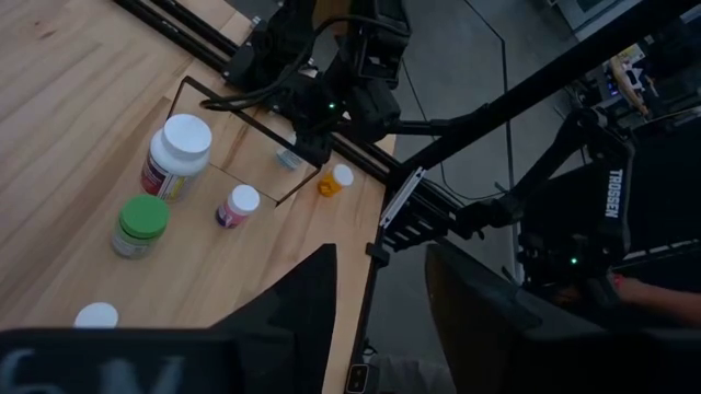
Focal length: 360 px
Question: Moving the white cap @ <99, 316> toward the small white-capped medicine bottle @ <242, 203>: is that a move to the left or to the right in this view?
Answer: right

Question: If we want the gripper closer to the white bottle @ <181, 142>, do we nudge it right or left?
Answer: left

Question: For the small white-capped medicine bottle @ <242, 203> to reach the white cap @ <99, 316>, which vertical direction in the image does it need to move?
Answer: down

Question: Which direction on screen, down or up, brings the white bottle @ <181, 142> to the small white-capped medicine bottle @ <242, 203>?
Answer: down

